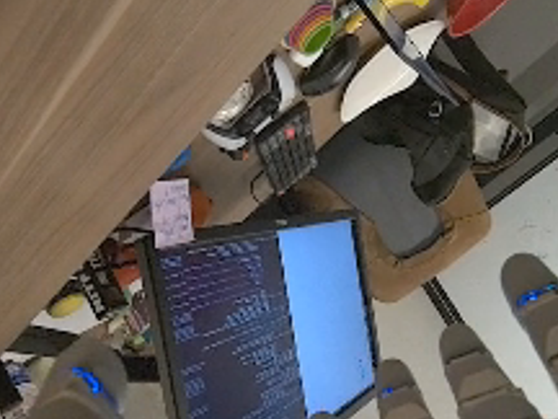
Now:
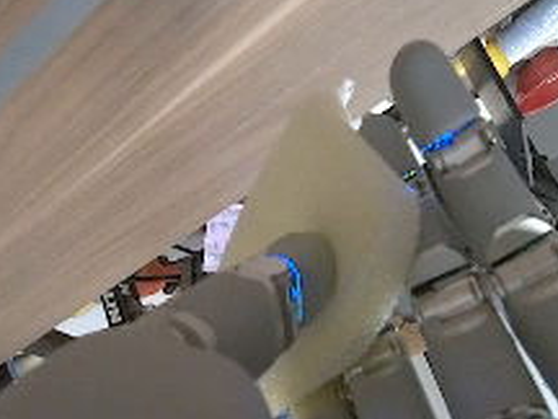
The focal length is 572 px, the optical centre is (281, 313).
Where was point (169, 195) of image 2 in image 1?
[89, 183]
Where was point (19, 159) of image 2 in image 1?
out of view
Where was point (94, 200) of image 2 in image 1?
[15, 204]
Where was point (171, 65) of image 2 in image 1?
[34, 77]
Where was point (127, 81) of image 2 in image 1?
out of view
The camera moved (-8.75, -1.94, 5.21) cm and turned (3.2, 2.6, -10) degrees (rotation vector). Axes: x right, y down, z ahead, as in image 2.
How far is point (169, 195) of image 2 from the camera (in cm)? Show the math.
In image 1: (89, 183)
Lens distortion: small, but non-square pixels can throw off triangulation
Depth by eye: about 44.6 cm
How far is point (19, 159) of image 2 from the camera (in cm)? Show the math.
In image 1: out of view, so can't triangulate
Depth by eye: about 32.3 cm
